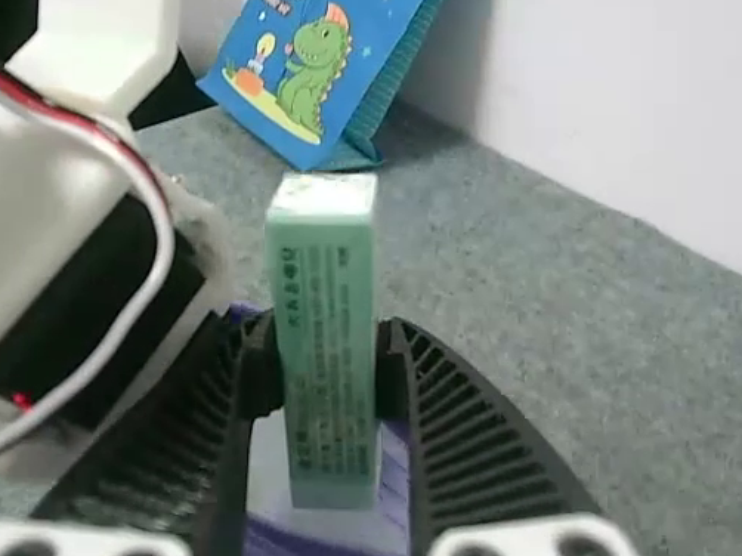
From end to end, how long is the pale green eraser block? 6.2 centimetres
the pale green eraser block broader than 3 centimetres no
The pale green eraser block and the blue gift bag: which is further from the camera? the blue gift bag
